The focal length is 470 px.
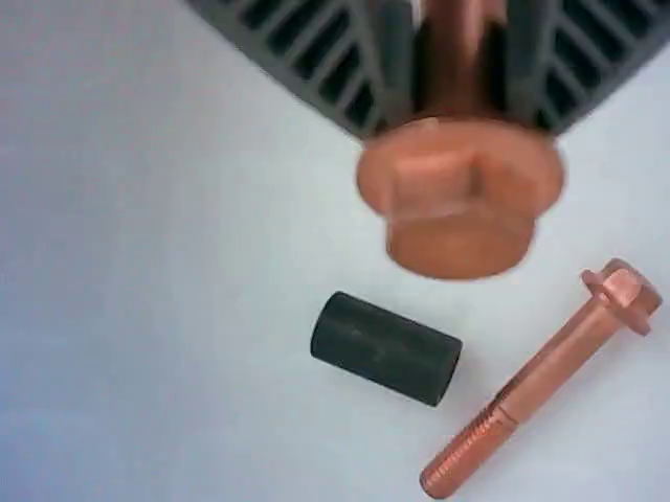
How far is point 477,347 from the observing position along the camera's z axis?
0.877 feet

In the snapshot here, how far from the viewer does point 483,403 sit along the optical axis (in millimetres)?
269

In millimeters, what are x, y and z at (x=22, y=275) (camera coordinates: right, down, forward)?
(-142, 14, 225)

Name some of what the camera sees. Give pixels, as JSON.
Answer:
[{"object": "copper bolt", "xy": [459, 192]}, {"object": "loose black sleeve", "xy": [384, 346]}]

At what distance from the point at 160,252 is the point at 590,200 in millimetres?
239

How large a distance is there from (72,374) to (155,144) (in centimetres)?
11.8

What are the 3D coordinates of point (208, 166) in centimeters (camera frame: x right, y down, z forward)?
(-5.7, -3.9, 23.8)

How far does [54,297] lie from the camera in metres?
0.228

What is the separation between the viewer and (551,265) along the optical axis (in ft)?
0.895

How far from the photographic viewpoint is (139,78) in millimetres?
231

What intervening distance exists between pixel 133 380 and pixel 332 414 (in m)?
0.103

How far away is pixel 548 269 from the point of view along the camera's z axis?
0.273 meters

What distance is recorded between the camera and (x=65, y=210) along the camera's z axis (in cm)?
22.8

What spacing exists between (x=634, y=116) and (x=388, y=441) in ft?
0.768

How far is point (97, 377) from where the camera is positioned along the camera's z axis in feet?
0.764
